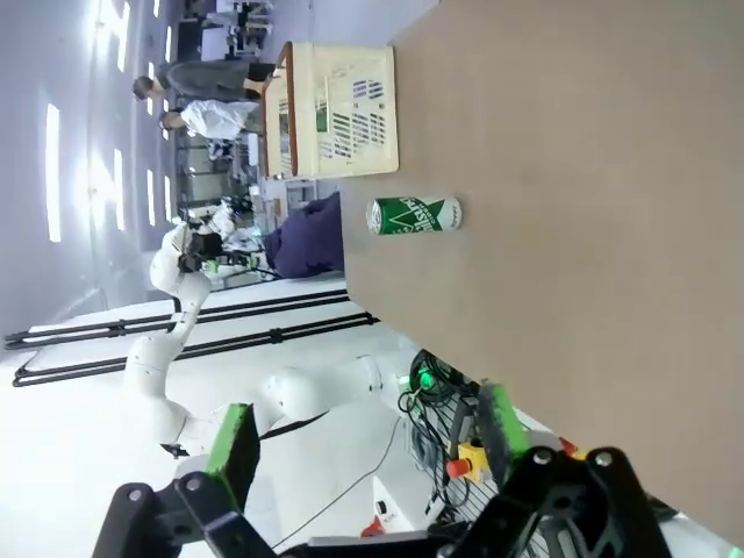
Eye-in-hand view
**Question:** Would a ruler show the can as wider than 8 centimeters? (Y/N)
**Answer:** N

